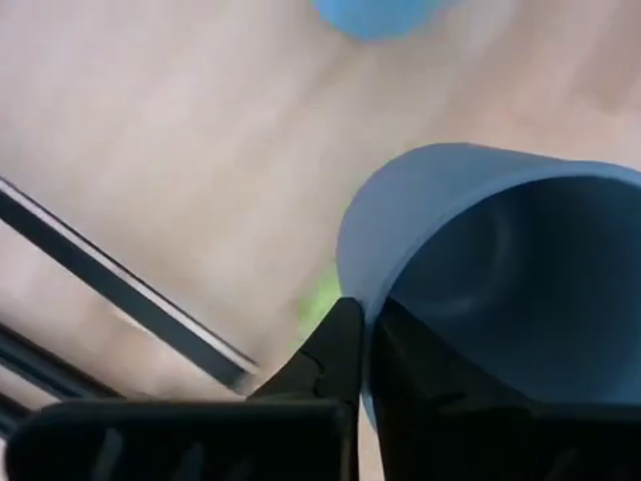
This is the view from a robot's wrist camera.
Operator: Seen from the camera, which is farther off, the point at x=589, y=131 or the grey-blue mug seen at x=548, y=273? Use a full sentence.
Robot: Between the point at x=589, y=131 and the grey-blue mug seen at x=548, y=273, the one lying at greater depth is the point at x=589, y=131.
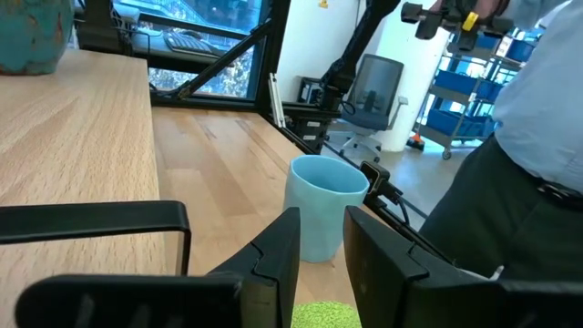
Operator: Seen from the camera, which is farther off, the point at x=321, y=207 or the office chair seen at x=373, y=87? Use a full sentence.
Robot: Between the point at x=321, y=207 and the office chair seen at x=373, y=87, the one lying at greater depth is the office chair seen at x=373, y=87.
